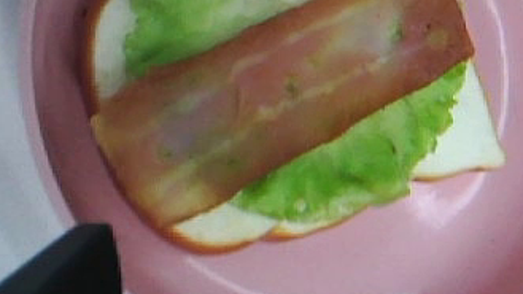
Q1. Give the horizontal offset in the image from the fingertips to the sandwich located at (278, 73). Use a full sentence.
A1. The horizontal offset in the image from the tool tip to the sandwich located at (278, 73) is 2.1 centimetres left.

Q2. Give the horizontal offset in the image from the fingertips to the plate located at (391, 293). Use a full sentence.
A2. The horizontal offset in the image from the tool tip to the plate located at (391, 293) is 1.6 centimetres right.

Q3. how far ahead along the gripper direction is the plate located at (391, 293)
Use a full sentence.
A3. The approach-axis offset between the TCP and the plate located at (391, 293) is 13.2 centimetres.

